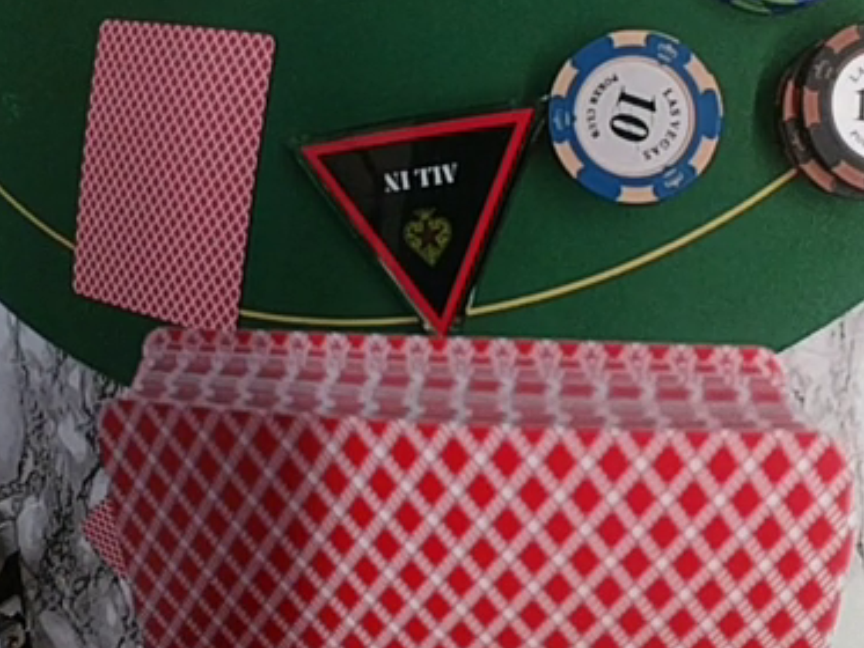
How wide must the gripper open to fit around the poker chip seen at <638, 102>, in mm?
It's about 40 mm across.
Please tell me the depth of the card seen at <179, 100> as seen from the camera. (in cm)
The card seen at <179, 100> sits about 21.6 cm away.
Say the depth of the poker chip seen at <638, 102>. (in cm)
Depth: 17.2 cm.
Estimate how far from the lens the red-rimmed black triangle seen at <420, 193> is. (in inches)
Roughly 7.5 in from the viewpoint.
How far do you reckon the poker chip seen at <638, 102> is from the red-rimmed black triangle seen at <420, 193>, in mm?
Just about 57 mm.
